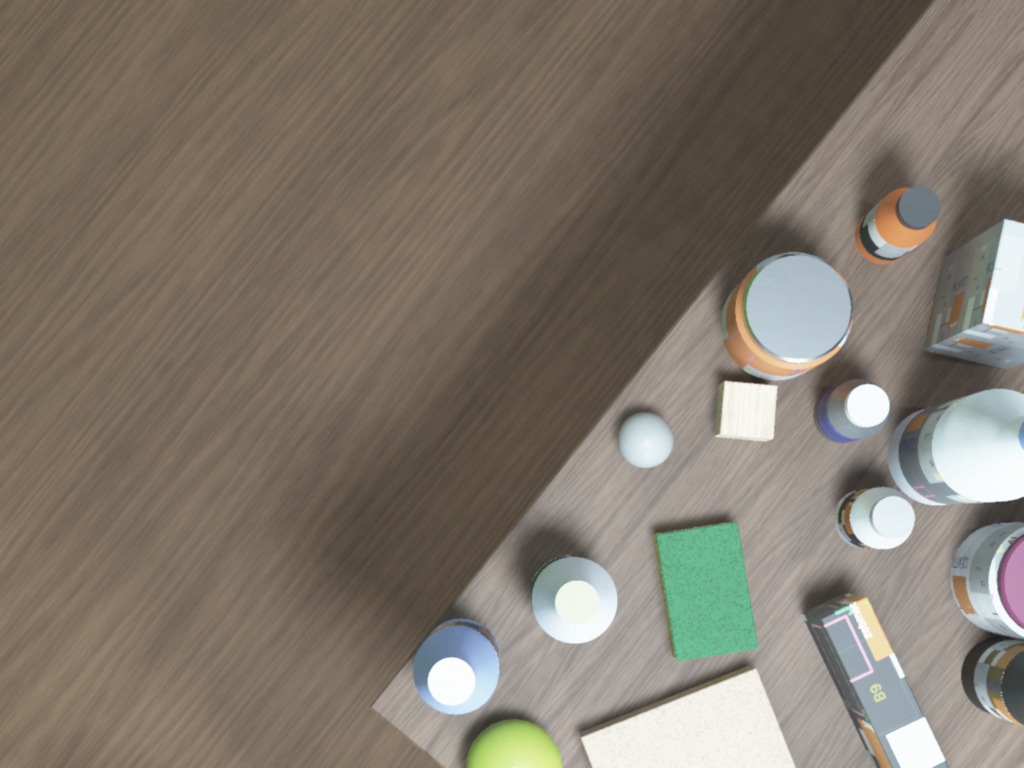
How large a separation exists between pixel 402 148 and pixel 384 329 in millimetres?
213

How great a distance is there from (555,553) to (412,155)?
824 millimetres

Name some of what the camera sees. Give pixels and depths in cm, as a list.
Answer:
- jar (787,316): 130.5 cm
- bottle (457,666): 117.4 cm

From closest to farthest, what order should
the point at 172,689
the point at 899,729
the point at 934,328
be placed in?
the point at 899,729, the point at 934,328, the point at 172,689

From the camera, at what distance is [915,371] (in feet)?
4.67

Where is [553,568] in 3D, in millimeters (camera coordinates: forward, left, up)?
(1286, -29, -131)

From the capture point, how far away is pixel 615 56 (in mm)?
2126

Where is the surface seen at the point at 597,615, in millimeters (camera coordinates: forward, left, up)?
(1266, -60, -162)

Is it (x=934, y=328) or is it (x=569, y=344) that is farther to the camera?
(x=569, y=344)

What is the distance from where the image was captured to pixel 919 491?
4.473ft

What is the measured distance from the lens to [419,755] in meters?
2.06

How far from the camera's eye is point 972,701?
4.572 ft

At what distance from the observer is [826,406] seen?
53.54 inches

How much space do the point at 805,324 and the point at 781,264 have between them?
0.153ft

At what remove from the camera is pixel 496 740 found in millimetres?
1342

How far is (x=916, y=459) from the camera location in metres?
1.32

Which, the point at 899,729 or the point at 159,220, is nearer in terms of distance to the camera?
the point at 899,729

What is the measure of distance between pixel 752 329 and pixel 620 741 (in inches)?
12.87
